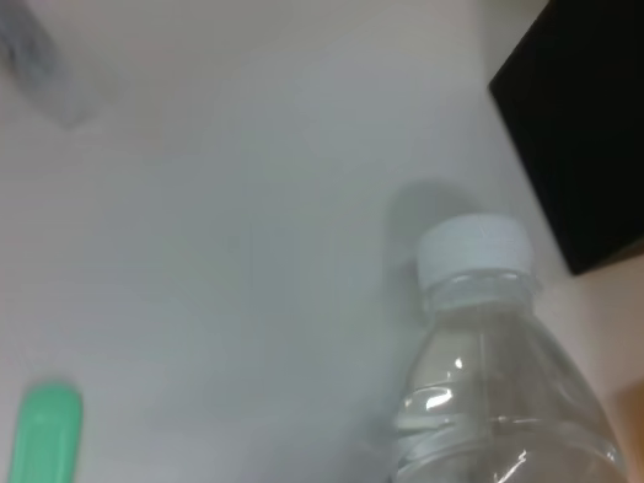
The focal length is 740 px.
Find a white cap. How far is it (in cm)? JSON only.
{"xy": [471, 242], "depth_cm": 19.2}
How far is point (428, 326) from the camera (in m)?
0.218
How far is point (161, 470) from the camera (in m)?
0.200
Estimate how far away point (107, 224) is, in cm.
21.4
